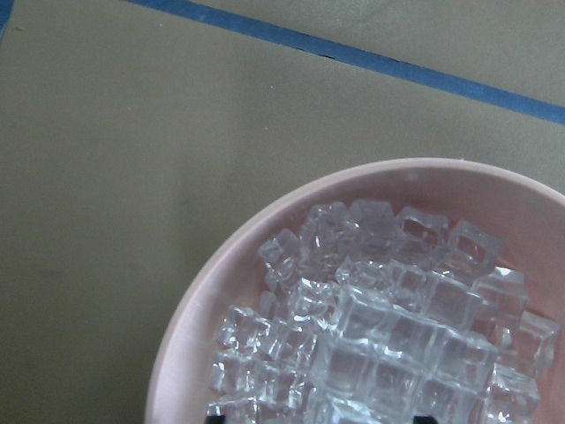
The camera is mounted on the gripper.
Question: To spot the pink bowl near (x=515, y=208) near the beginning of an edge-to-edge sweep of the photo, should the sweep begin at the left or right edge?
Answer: right

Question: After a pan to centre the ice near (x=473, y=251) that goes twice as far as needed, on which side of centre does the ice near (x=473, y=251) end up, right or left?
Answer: left

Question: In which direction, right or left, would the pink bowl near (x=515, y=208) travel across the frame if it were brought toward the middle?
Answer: left

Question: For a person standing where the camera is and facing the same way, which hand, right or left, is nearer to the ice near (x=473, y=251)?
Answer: right

